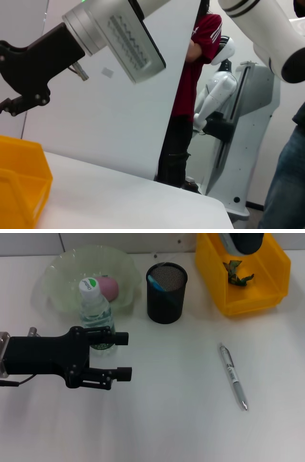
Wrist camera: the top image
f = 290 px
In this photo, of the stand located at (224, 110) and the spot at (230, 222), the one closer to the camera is the spot at (230, 222).
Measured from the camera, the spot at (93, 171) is 77.6 centimetres away.
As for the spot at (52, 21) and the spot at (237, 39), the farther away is the spot at (237, 39).
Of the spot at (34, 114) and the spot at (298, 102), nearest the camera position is the spot at (34, 114).
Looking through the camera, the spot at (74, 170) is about 75.5 centimetres away.
